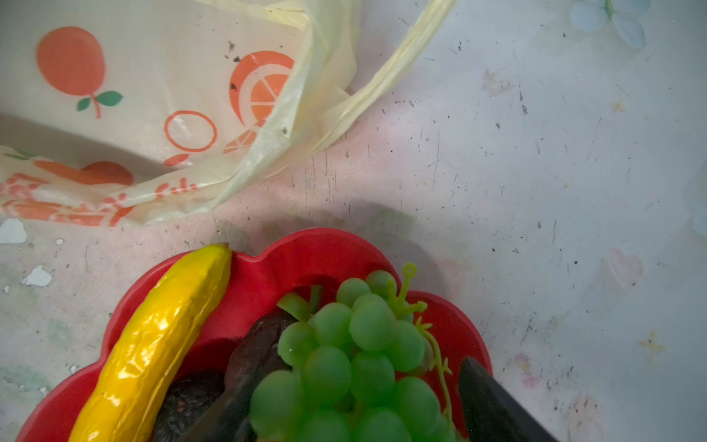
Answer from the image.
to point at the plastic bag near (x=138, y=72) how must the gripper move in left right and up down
Left: 0.169 meters, then up: 0.104 meters.
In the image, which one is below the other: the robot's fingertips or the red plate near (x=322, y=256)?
The robot's fingertips.
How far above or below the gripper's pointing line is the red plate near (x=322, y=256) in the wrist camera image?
Up: 0.004 meters.
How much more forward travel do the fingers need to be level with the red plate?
0.071 meters.
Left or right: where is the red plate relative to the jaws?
Left.
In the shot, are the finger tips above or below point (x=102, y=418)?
Above.
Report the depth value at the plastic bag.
0.193 meters.
